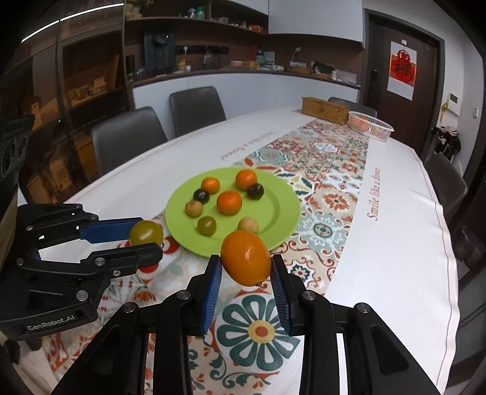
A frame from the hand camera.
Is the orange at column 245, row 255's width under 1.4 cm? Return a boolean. False
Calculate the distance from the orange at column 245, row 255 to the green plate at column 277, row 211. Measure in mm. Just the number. 197
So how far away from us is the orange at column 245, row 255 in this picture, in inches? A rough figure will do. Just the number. 4
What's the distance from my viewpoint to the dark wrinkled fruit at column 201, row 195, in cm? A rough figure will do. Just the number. 31
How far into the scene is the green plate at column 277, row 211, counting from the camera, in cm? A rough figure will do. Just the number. 30
